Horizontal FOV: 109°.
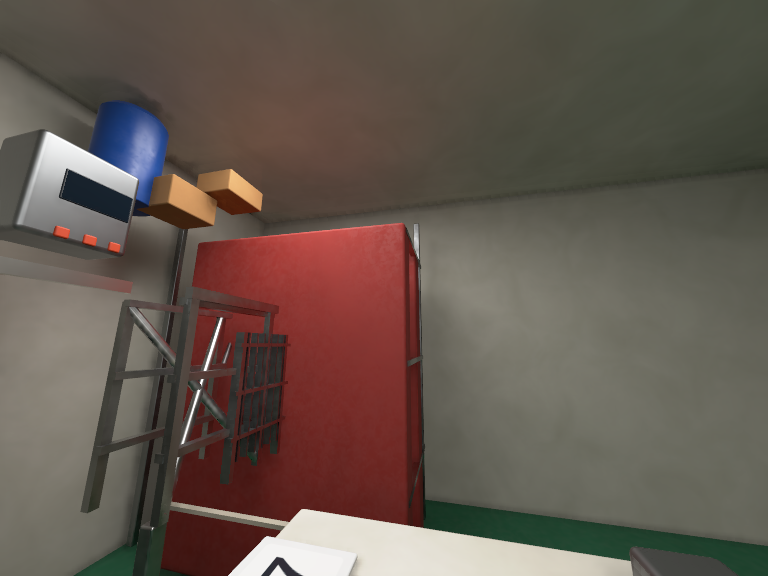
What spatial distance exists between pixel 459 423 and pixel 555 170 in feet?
7.061

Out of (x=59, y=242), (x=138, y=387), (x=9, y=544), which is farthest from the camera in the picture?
(x=138, y=387)

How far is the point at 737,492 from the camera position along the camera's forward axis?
1780 millimetres

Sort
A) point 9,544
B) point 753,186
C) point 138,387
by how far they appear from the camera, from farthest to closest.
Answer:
point 753,186 > point 138,387 > point 9,544

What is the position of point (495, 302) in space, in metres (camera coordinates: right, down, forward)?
(0.961, 0.125, 2.359)

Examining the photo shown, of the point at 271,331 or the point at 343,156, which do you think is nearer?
the point at 271,331

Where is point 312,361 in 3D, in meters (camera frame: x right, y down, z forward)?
(-0.397, 0.408, 1.520)

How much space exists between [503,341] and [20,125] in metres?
3.183

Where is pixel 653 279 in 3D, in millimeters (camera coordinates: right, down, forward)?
(2089, -66, 2121)

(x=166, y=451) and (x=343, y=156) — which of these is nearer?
(x=166, y=451)

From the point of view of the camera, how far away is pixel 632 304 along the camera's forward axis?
6.958 ft

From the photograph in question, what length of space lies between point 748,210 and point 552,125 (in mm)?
1796

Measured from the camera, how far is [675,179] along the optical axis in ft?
7.289

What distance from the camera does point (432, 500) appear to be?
217.5cm

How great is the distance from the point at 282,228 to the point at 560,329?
2857 mm

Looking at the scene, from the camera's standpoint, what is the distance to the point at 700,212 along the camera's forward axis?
2.136 m

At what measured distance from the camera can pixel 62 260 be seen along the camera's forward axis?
1464 millimetres

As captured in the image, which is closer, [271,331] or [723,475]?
[271,331]

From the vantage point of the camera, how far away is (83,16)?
3.757 ft

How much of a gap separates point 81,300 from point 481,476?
2886mm

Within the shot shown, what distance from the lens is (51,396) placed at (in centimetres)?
140.3

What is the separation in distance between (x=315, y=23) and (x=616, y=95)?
1.595m

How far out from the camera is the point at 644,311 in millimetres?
2094
